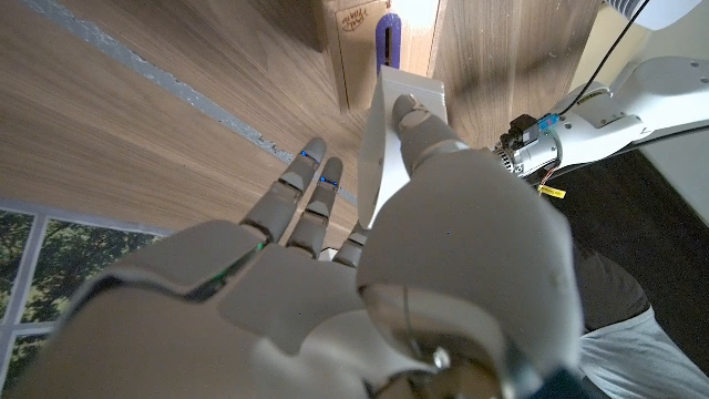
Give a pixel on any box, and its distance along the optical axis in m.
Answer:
355,44, 0.18 metres
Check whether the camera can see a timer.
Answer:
No
